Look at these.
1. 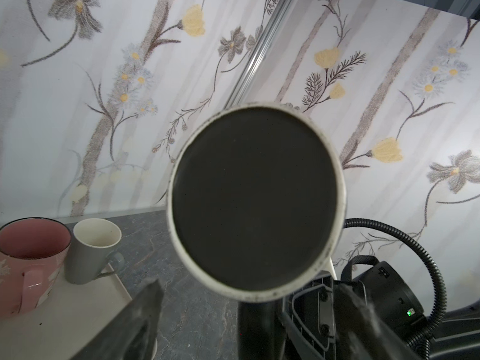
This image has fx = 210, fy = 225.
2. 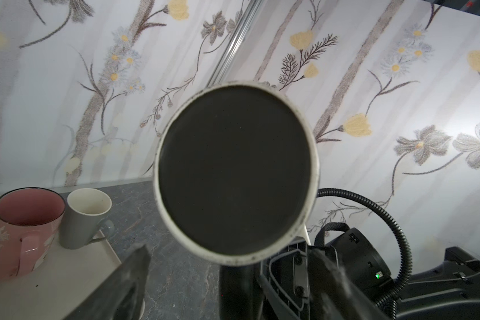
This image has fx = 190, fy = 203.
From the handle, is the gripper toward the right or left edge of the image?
right

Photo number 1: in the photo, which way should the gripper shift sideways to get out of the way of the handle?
right

